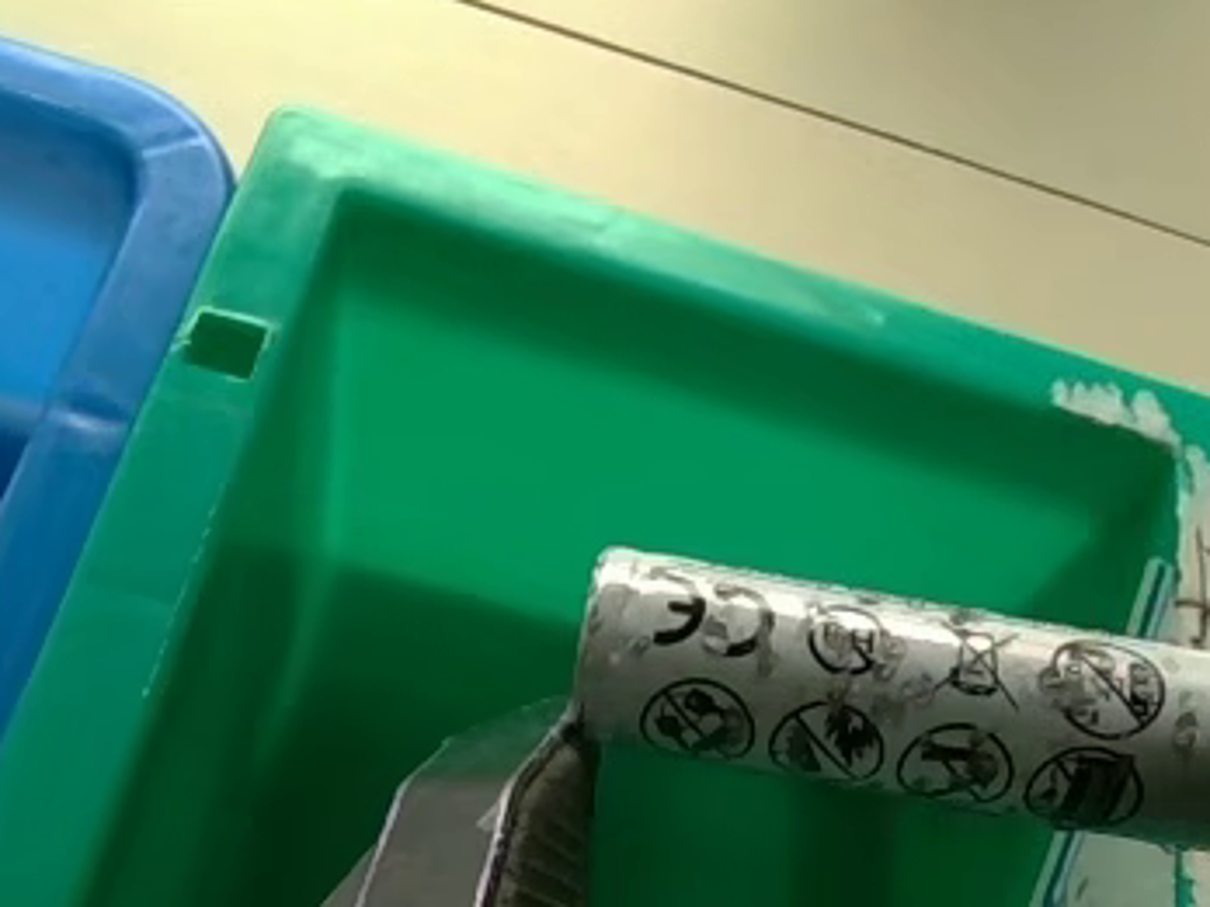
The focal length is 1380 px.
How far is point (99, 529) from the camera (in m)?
0.122
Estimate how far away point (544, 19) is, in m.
0.286
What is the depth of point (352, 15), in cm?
27.0
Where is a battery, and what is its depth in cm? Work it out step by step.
Location: (926, 710)
Edge pixels: (912, 799), (945, 610)
Size in pixels = sqrt((945 - 912)^2 + (799 - 610)^2) = 192 px
Physical size ≈ 1.3 cm
Depth = focal length * physical size / size in pixels = 1380 * 1.3 / 192 = 9.3 cm
